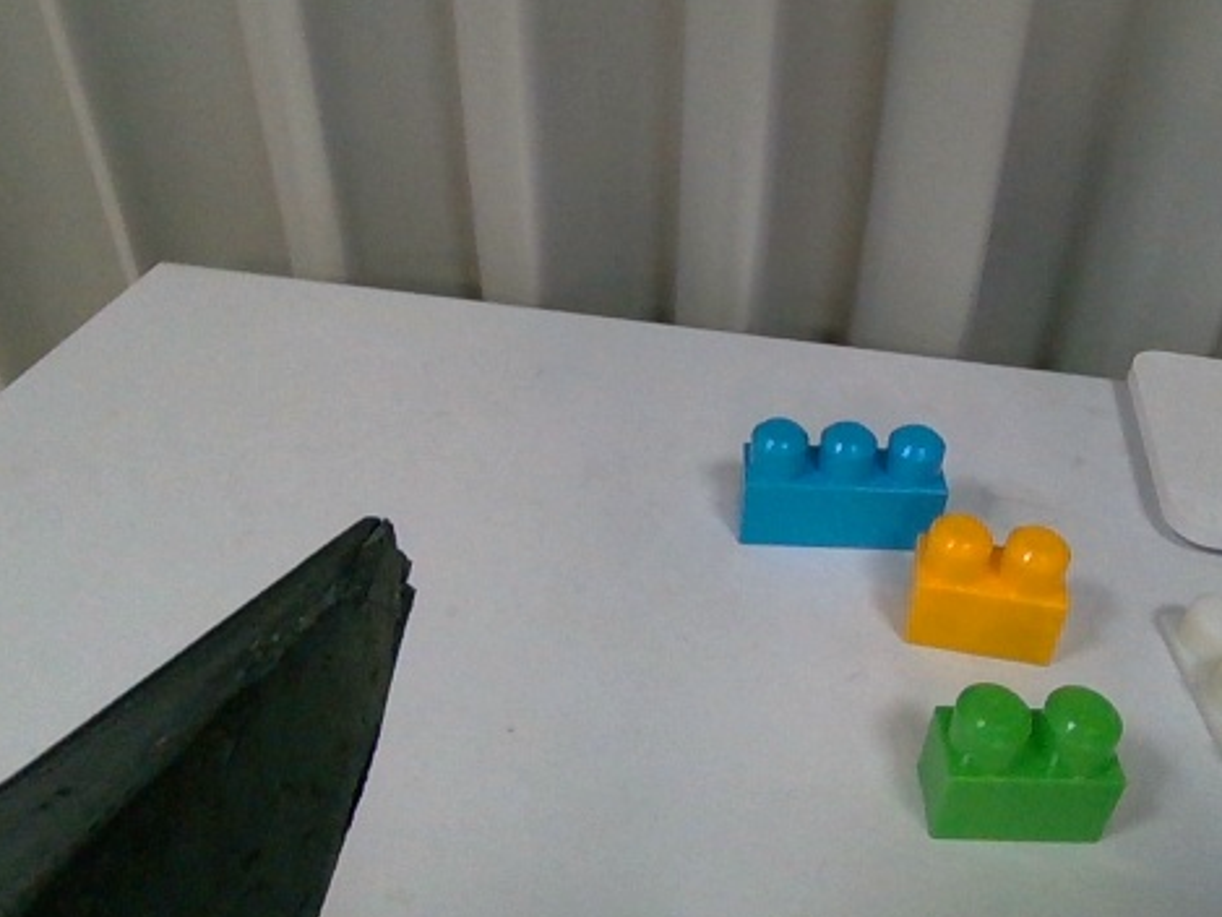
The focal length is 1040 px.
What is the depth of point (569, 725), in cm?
41.6
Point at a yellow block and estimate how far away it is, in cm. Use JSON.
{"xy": [988, 587], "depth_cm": 43.9}
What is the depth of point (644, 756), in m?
0.406
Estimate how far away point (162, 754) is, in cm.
6.7
